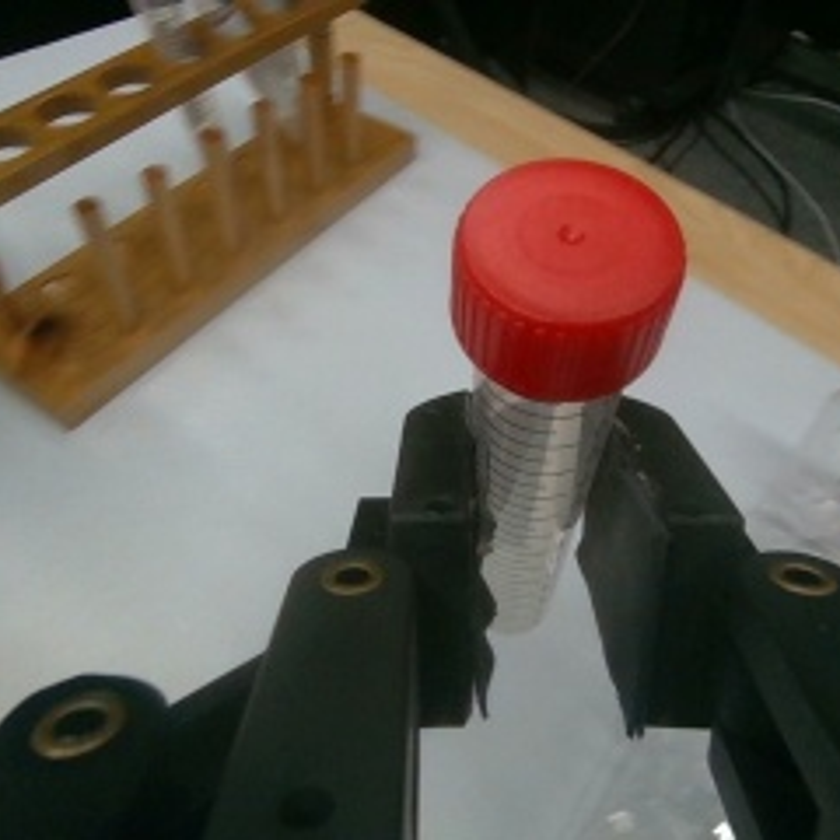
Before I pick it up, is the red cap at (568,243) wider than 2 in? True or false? False
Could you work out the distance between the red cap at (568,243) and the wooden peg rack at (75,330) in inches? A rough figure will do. About 12 in.
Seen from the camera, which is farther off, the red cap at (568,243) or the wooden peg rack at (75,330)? The wooden peg rack, by depth.
